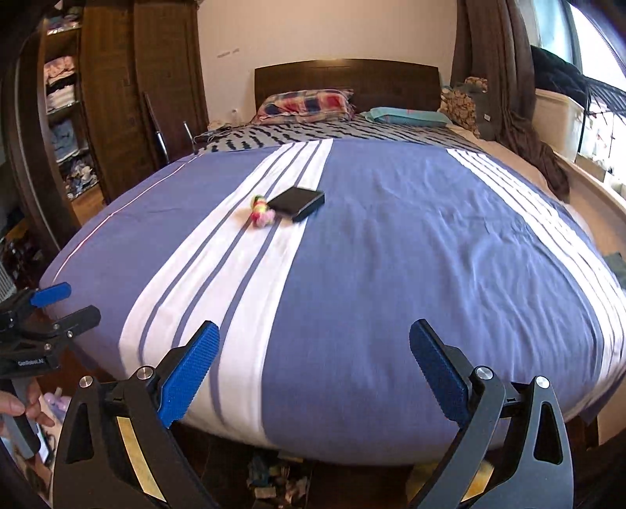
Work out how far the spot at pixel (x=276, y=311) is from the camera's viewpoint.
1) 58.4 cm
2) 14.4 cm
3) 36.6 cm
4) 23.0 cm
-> 4)
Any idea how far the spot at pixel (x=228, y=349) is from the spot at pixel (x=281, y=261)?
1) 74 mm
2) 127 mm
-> 2)
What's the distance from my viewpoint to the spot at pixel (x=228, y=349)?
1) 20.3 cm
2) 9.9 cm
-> 1)
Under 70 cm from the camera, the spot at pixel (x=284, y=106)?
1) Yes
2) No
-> 2)
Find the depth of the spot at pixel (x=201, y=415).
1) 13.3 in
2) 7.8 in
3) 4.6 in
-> 2)
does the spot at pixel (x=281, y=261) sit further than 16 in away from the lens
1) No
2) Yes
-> 1)
